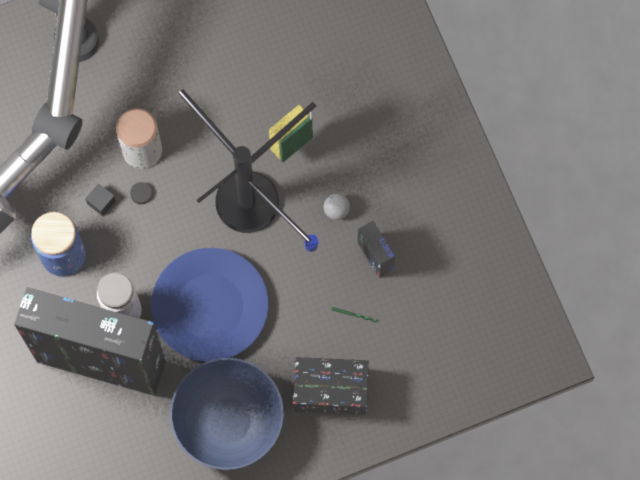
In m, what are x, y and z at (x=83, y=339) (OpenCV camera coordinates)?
(-0.352, 0.148, 3.136)

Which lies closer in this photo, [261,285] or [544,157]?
[261,285]

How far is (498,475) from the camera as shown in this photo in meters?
4.119

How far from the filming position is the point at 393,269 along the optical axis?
3.440 m

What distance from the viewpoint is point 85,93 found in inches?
138.74

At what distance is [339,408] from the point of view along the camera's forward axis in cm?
333.4

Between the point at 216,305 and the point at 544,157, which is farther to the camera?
the point at 544,157

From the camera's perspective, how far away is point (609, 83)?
4.339m

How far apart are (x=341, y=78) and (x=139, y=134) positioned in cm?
37.5

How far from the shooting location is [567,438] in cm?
413.9

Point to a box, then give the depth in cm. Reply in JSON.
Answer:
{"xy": [91, 341], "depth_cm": 313.5}

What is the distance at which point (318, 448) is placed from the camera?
336.2cm

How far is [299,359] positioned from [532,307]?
1.303 ft

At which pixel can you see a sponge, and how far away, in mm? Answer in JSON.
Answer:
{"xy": [292, 136], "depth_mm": 3355}

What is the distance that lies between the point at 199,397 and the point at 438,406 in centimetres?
38.4

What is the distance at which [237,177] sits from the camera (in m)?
3.304

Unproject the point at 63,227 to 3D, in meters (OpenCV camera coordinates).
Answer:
(-0.404, -0.020, 3.316)

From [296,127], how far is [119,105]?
34.5cm

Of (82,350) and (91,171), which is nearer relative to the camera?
(82,350)
